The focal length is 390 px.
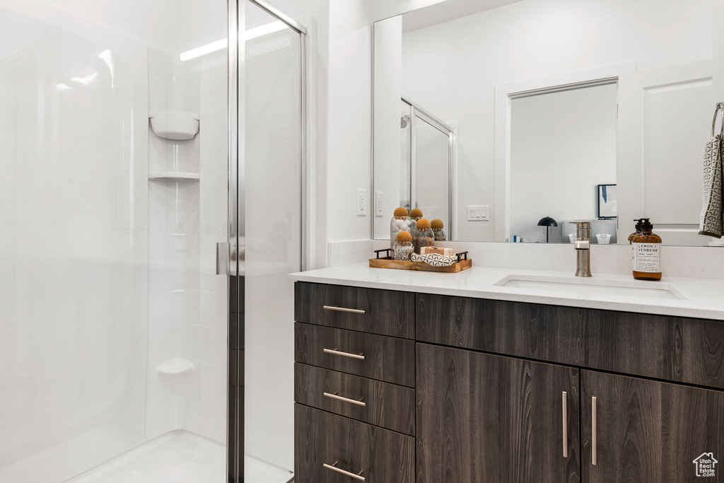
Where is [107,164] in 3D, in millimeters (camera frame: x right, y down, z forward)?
(-814, -246, 1256)

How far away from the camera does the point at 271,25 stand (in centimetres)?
153

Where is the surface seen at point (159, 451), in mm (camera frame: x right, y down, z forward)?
(-712, 738, 1384)

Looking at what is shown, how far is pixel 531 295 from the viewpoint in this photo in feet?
3.36

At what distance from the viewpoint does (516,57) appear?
1.62 m

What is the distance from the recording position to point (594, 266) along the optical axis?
148 centimetres

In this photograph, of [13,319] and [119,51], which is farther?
[119,51]

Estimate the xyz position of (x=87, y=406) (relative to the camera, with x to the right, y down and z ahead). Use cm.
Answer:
(-88, 53, 126)

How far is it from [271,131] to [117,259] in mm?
719

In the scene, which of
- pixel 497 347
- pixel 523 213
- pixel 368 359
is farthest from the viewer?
pixel 523 213

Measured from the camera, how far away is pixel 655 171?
138 cm

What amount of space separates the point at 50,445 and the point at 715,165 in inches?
86.1

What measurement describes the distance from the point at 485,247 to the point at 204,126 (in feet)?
3.97

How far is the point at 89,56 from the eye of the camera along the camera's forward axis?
121 centimetres

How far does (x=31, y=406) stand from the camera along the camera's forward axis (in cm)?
112

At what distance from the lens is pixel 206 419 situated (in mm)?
1429

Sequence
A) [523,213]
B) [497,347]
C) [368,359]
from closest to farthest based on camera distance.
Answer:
[497,347], [368,359], [523,213]

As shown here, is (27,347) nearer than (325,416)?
Yes

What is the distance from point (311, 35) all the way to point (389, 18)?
47 centimetres

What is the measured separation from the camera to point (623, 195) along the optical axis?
56.2 inches

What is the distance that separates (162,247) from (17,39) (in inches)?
27.4

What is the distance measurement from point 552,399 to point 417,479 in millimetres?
493

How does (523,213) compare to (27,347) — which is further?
(523,213)
